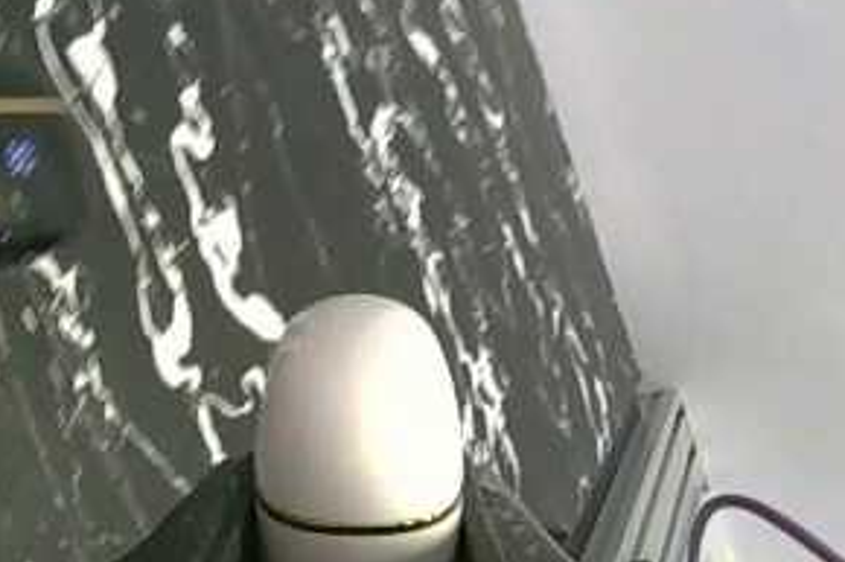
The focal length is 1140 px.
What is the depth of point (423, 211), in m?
0.468
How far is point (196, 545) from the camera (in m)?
0.110
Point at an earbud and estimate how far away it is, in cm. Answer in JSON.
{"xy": [356, 458], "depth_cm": 11.4}
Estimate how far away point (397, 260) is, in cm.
43.3
